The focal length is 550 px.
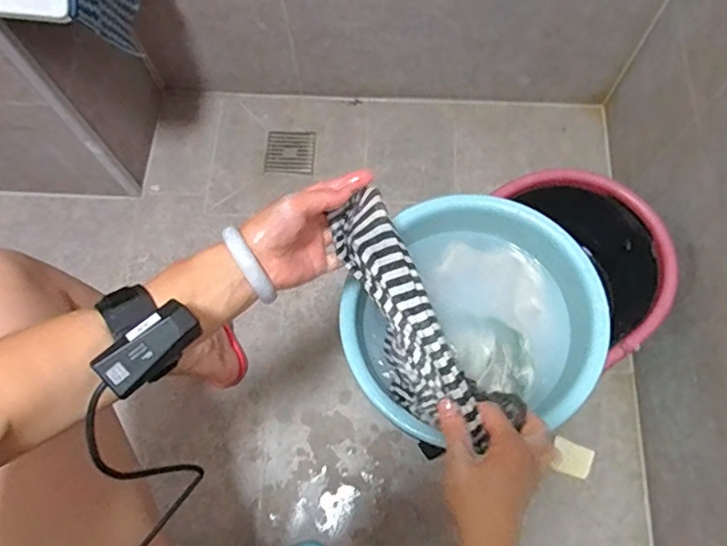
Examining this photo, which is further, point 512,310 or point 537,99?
point 537,99

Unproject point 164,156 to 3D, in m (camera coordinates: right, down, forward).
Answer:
(-0.391, -0.228, 1.084)

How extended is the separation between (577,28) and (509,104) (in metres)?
0.206

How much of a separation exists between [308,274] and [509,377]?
28.0 centimetres

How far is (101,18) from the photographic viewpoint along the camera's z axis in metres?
0.718

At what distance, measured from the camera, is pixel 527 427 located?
0.486 metres

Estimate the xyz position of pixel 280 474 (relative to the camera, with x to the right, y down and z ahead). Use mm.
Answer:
(-133, 320, 880)

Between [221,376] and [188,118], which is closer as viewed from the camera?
[221,376]

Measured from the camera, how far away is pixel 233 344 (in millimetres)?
904

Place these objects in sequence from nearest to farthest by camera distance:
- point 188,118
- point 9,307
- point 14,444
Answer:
point 14,444 < point 9,307 < point 188,118

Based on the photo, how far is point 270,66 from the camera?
41.60 inches

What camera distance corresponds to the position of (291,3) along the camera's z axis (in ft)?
3.026

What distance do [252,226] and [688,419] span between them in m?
0.648

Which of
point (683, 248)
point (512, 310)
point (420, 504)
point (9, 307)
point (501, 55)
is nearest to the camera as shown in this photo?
point (9, 307)

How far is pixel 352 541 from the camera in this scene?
33.36 inches

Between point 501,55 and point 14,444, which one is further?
point 501,55

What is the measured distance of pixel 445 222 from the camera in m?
0.660

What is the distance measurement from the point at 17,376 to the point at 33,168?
0.746 metres

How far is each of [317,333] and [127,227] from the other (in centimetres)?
41.5

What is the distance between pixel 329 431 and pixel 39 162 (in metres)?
0.675

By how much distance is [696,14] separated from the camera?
761 millimetres

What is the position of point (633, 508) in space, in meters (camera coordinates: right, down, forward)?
(0.412, 0.360, 0.845)

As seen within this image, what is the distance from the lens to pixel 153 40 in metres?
0.993
